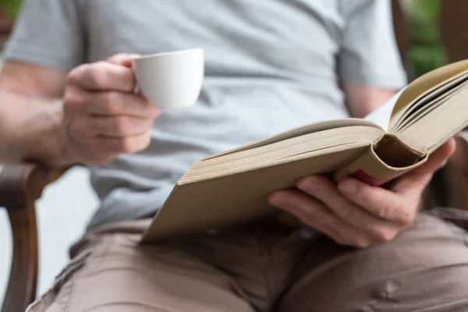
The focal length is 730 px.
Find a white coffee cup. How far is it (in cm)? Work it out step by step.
Location: (170, 77)
Endpoints: (136, 82), (203, 73)
Size in pixels = √((203 - 136)² + (82 - 73)²) = 68 px
Physical size ≈ 6.4 cm
Depth = focal length · physical size / size in pixels = 730 · 6.4 / 68 = 68.7 cm
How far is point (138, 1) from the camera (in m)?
0.887
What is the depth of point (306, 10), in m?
0.949
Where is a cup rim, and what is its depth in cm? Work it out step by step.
Location: (168, 53)
Endpoints: (133, 58), (202, 49)
Size in pixels = √((202 - 133)² + (58 - 49)²) = 70 px
Physical size ≈ 6.4 cm
Depth = focal length · physical size / size in pixels = 730 · 6.4 / 70 = 66.7 cm
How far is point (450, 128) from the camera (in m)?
0.650
